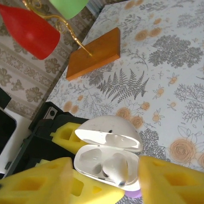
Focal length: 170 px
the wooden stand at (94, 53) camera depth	54.1 cm.
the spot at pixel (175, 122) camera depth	30.3 cm.
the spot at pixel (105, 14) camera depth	64.6 cm.
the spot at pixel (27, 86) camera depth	65.7 cm.
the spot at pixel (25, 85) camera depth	65.1 cm.
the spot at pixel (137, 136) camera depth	9.6 cm.
